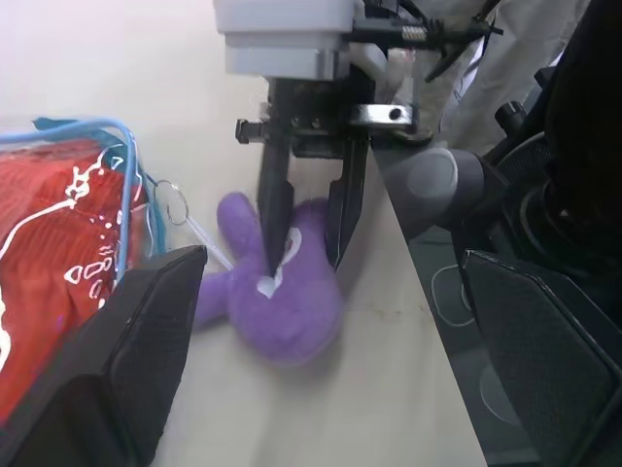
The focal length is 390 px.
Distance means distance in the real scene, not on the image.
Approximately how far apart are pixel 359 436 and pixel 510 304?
0.130 meters

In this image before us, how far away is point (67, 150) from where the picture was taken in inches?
8.53

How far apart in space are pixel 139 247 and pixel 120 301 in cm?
15.0

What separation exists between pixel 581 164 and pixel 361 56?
0.219m

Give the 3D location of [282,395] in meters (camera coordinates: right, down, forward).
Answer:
(-0.014, 0.078, 0.186)

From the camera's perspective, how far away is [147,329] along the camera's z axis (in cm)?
6.6

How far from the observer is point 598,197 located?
0.273 m

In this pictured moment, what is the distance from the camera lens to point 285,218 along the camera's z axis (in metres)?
0.189

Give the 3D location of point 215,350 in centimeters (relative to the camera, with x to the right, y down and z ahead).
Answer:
(-4.8, 5.8, 19.3)

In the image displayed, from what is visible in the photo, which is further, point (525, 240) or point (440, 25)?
point (525, 240)

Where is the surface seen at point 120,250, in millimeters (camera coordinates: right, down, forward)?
(-95, 8, 191)

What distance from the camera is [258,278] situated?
18.4 cm

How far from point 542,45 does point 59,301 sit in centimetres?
100.4

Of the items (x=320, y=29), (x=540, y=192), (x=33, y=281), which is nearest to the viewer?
(x=320, y=29)

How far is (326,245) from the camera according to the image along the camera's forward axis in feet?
0.645

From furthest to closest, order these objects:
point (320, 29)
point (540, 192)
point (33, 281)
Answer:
point (540, 192) > point (33, 281) > point (320, 29)

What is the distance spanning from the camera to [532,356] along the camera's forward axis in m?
0.073

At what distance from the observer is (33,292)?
0.564 ft

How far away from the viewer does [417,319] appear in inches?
8.43

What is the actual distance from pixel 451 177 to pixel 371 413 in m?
0.318

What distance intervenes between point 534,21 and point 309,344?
3.051 ft

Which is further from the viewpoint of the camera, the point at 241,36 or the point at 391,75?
the point at 391,75

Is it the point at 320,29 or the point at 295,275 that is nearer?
the point at 320,29
